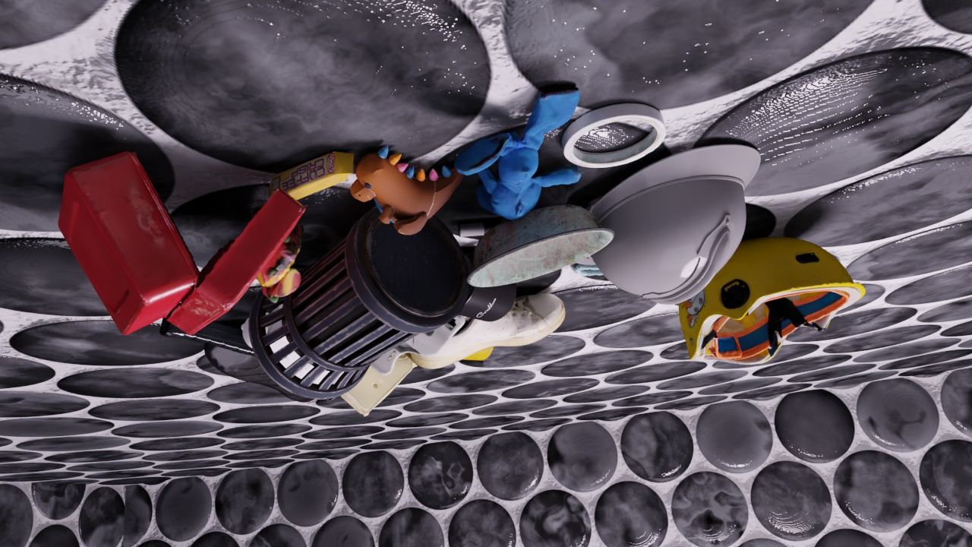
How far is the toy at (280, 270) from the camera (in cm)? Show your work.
Edge pixels: (302, 227), (259, 284)
Actual size across the line of sight ≈ 7.5 cm
Apparent size = sqrt((302 - 259)^2 + (284 - 227)^2) = 71 px
Focal length ≈ 700 px
Distance from the camera = focal length * actual size / apparent size = 700 * 7.5 / 71 = 73.9 cm
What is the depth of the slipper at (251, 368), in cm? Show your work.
Edge pixels: (208, 360), (310, 399)
Actual size across the line of sight ≈ 17.8 cm
Apparent size = sqrt((310 - 208)^2 + (399 - 360)^2) = 109 px
Distance from the camera = focal length * actual size / apparent size = 700 * 17.8 / 109 = 114.3 cm
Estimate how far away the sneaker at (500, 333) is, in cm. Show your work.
Edge pixels: (418, 366), (561, 300)
Actual size across the line of sight ≈ 23.3 cm
Apparent size = sqrt((561 - 418)^2 + (366 - 300)^2) = 157 px
Distance from the camera = focal length * actual size / apparent size = 700 * 23.3 / 157 = 103.9 cm
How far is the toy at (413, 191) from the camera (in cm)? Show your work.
Edge pixels: (359, 159), (439, 209)
Actual size across the line of sight ≈ 8.7 cm
Apparent size = sqrt((439 - 359)^2 + (209 - 159)^2) = 94 px
Distance from the camera = focal length * actual size / apparent size = 700 * 8.7 / 94 = 64.8 cm
